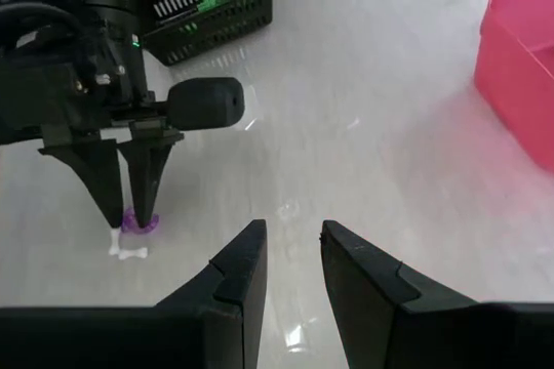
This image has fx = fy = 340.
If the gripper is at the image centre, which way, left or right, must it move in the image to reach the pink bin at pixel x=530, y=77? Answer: right
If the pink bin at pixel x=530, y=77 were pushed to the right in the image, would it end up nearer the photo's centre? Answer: no
